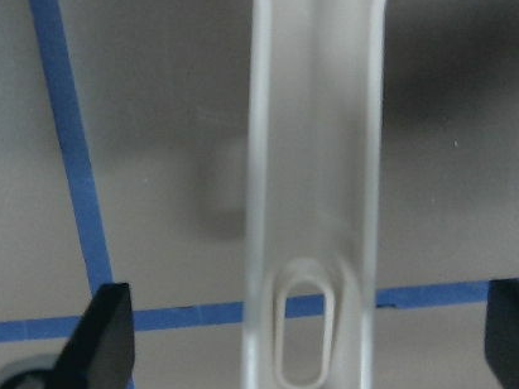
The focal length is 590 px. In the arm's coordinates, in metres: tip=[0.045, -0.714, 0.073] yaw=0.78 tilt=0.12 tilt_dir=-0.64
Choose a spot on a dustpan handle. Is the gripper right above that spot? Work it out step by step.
Dustpan handle: pixel (312, 162)
Spot straight below the gripper: (309, 290)
Offset right in the picture ≈ 0.002 m
Offset up in the picture ≈ 0.032 m
Picture right, in the arm's axes = (cos(yaw), sin(yaw)) = (cos(0.78), sin(0.78)) = (0.711, 0.703)
Picture up, in the arm's axes = (-sin(yaw), cos(yaw)) = (-0.703, 0.711)
Move = offset right × picture right + offset up × picture up = 0.002 × (0.711, 0.703) + 0.032 × (-0.703, 0.711) = (-0.021, 0.024) m
New position = tip + move = (0.045, -0.714) + (-0.021, 0.024) = (0.024, -0.690) m
Length of the move = √((-0.021)² + 0.024²) = 0.032 m
Lined up (within 0.02 m)? 0.032 ≥ 0.02, so no
